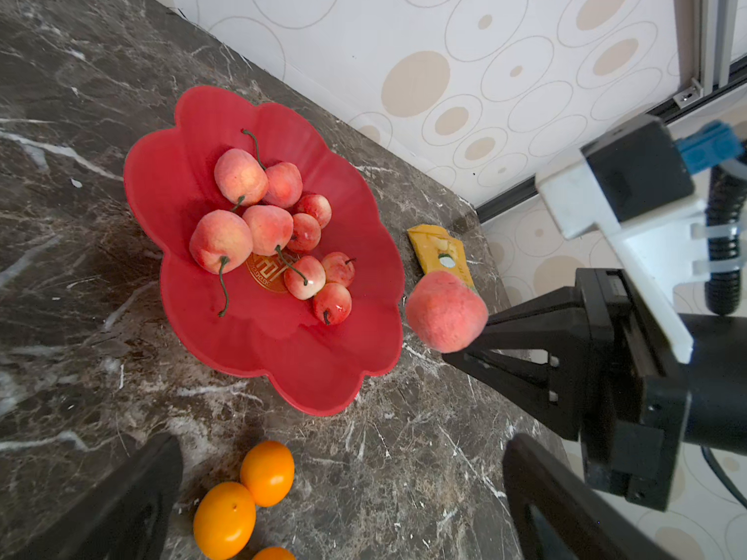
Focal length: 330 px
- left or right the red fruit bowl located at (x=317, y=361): left
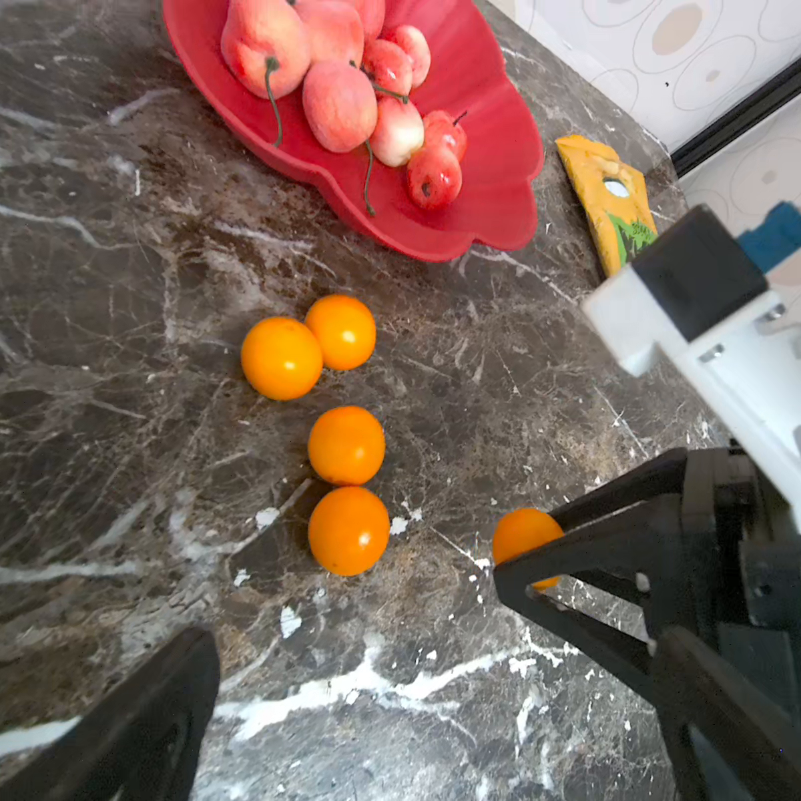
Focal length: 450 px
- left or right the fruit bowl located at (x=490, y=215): right
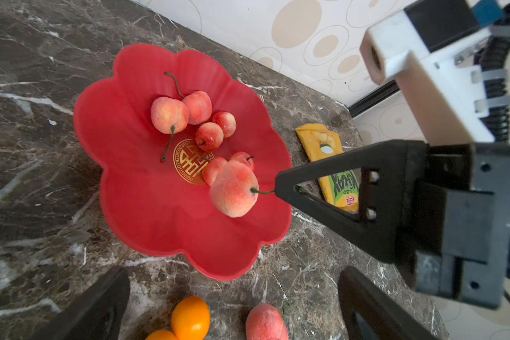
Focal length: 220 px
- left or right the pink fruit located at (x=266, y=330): right
